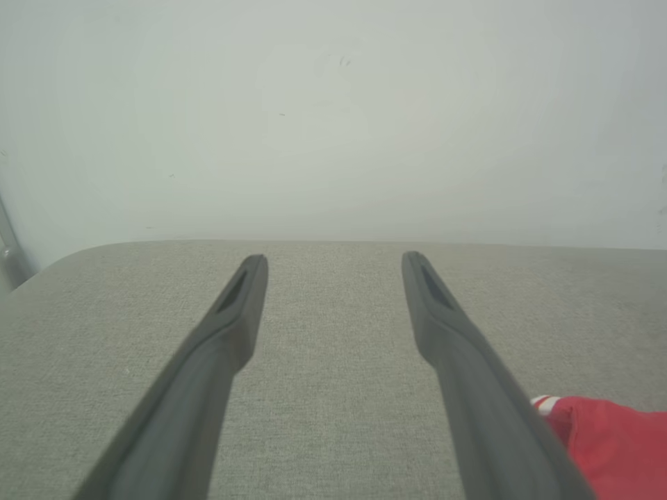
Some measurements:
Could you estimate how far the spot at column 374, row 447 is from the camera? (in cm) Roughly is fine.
23 cm.
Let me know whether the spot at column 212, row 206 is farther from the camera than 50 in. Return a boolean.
False
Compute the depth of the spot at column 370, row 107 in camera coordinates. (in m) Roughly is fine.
0.60 m.
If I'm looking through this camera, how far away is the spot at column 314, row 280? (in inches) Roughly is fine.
16 in.
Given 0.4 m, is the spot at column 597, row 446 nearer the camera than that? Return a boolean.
True
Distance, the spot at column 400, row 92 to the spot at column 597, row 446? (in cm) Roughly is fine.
56 cm.
